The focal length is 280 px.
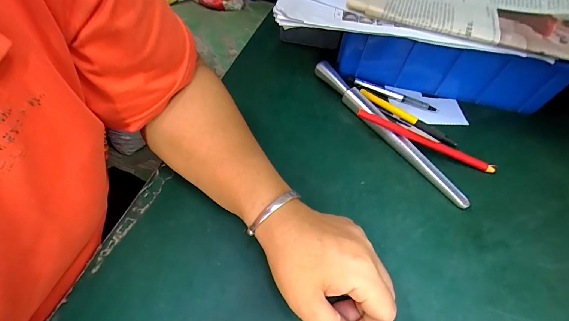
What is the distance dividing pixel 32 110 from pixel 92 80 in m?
0.040

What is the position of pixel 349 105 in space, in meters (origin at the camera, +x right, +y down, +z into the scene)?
(0.083, -0.070, 0.363)

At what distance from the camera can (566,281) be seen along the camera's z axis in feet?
0.838

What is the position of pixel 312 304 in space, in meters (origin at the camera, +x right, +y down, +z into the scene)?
(0.019, 0.097, 0.192)

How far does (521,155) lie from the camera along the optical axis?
1.102 feet

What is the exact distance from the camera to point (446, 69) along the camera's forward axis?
34.2 cm

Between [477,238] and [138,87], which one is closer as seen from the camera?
[138,87]

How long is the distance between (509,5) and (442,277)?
0.304 metres

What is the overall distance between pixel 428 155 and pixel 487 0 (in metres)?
0.185

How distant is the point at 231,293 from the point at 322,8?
34.2cm

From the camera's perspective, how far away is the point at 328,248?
197mm

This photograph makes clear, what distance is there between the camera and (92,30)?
164mm

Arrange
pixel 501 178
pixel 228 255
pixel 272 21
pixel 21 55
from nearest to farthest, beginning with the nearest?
pixel 21 55 < pixel 228 255 < pixel 501 178 < pixel 272 21

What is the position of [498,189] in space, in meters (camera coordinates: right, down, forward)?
(0.231, 0.032, 0.307)

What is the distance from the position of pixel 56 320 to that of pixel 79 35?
0.670ft

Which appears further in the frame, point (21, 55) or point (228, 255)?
point (228, 255)

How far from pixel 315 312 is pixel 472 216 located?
7.86 inches

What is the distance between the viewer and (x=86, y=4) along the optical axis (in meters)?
0.156

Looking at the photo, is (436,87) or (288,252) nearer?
(288,252)

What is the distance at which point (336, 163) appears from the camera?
31.1cm

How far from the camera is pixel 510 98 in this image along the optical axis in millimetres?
357

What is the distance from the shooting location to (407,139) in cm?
31.8

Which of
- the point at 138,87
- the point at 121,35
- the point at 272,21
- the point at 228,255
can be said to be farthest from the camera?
the point at 272,21
